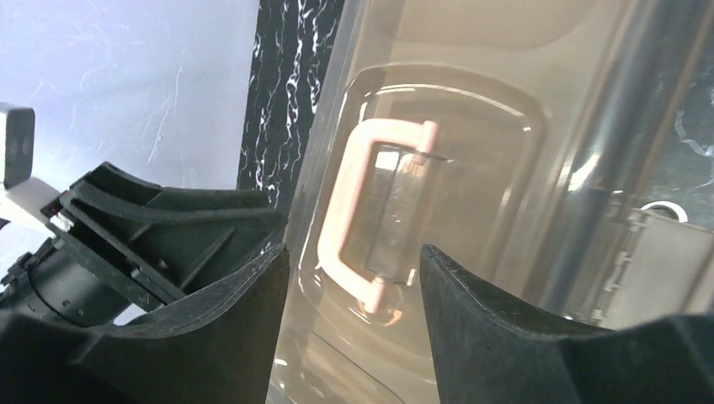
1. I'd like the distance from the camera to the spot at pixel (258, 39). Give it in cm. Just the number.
63.5
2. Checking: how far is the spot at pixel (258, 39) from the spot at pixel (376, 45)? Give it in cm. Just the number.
48.4
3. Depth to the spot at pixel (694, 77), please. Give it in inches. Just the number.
11.8
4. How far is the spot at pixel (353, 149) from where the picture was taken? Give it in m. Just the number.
0.241
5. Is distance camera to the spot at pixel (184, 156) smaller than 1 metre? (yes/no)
yes
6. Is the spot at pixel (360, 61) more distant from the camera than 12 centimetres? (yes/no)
yes
